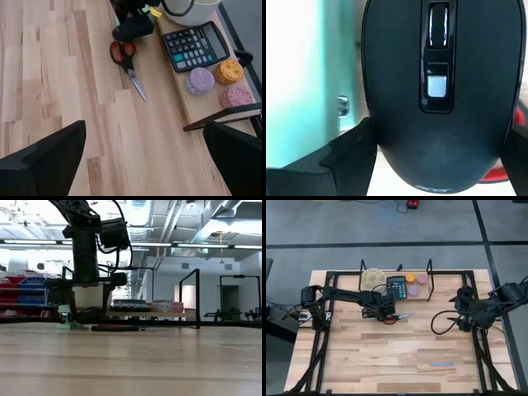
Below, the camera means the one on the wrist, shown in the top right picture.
whats the distance gripper tips -> the black computer mouse at [441, 78]
Roughly is fine. Write numbers in words.
Answer:
Four centimetres
